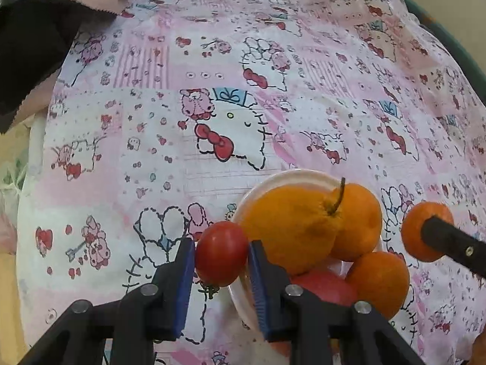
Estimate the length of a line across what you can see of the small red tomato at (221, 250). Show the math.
Actual size ≈ 3.6 cm
Endpoints: (216, 286), (226, 221)
Apparent size = √((226 − 216)² + (286 − 221)²) = 66 px
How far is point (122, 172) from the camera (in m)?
0.24
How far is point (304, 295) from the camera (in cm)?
7.4
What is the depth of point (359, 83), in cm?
37.5
